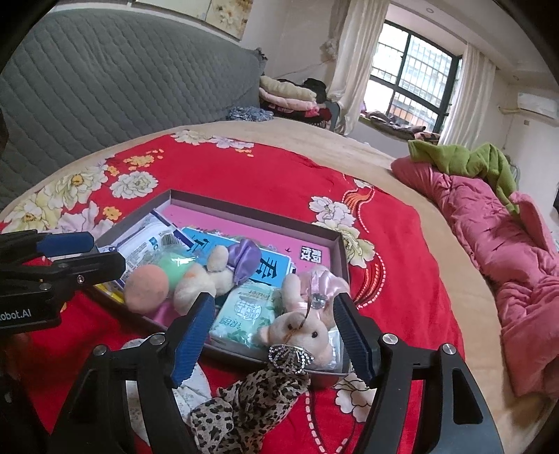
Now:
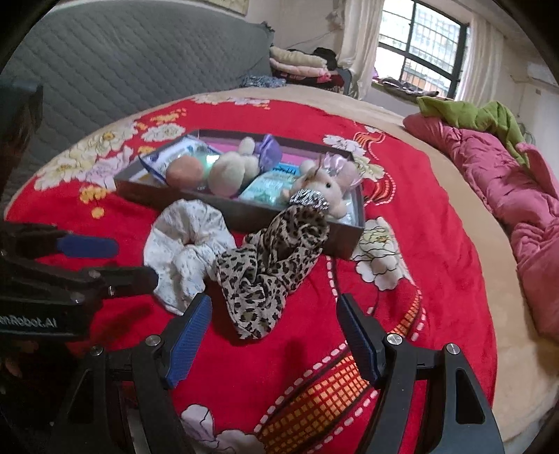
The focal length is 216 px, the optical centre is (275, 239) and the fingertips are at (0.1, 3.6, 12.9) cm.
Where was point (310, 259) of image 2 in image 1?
[288, 408]
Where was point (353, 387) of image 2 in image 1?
out of view
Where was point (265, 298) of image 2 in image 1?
[243, 451]
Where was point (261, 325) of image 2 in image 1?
out of view
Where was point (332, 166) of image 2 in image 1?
[320, 291]
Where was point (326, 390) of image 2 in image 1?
out of view
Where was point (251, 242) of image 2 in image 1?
[226, 399]
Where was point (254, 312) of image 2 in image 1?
out of view
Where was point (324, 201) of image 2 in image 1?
[307, 357]
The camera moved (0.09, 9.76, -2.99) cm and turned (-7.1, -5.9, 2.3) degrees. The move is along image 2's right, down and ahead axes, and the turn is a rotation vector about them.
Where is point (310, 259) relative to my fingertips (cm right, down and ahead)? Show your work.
Same point in image 1: (288, 408)
Lens distortion: too large to triangulate
Depth ≈ 17.3 cm
Right of the camera = (x - centre x) · depth / focal length = (310 - 275) · 17.3 / 216 = 2.8 cm
Down from the camera = (y - centre y) · depth / focal length = (259 - 239) · 17.3 / 216 = 1.6 cm
Offset = (right, down, depth) - fingertips = (2.8, 1.6, 17.3) - (0.1, 3.6, 12.9) = (2.7, -2.0, 4.4) cm
Would closing now pinch that exact spot? no
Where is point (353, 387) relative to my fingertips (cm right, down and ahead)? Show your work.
Same point in image 1: out of view, so can't triangulate
Depth ≈ 11.2 cm
Right of the camera ≈ 5.2 cm
Down from the camera ≈ 9.9 cm
Offset = (right, down, depth) - fingertips = (5.2, 9.9, 11.2) - (0.1, 3.6, 12.9) = (5.1, 6.3, -1.7) cm
Would closing now pinch that exact spot? no
